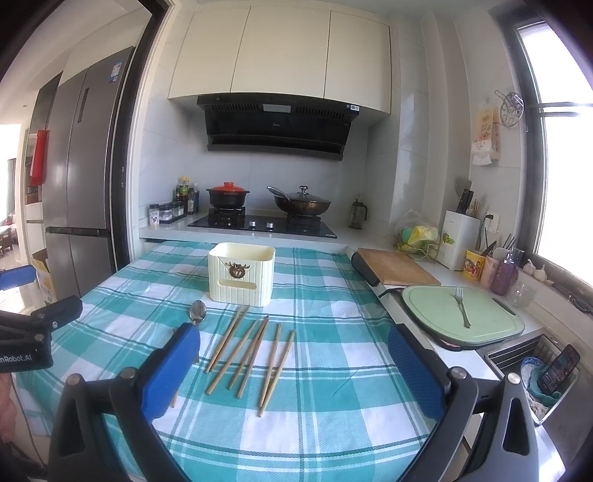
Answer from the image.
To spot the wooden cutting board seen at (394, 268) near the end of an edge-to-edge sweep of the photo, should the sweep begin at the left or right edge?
left
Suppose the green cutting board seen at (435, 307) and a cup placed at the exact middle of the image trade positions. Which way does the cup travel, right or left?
right
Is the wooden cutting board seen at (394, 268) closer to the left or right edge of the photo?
right
